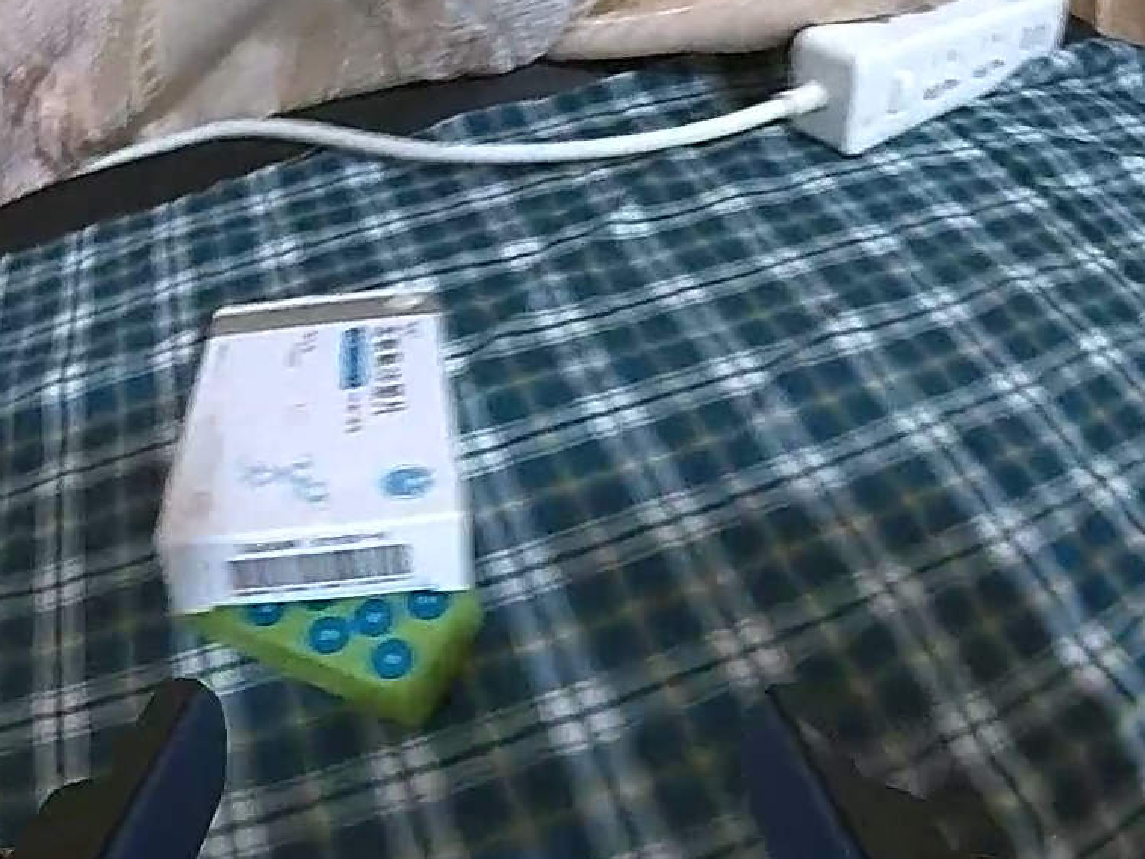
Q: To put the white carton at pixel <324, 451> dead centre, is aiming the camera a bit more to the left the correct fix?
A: yes
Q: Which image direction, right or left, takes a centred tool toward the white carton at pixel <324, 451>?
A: left
